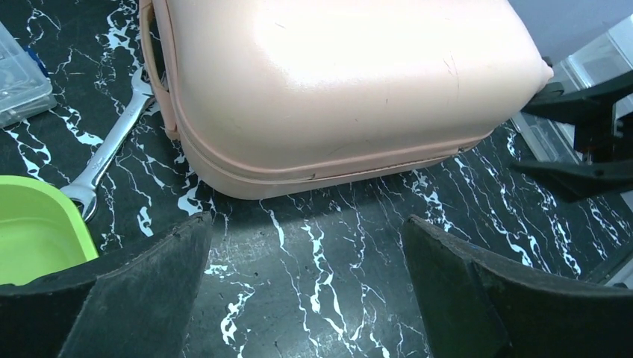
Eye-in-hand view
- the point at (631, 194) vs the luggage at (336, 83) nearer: luggage at (336, 83)
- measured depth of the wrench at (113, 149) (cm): 37.7
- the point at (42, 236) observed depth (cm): 32.5
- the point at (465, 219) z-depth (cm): 52.7
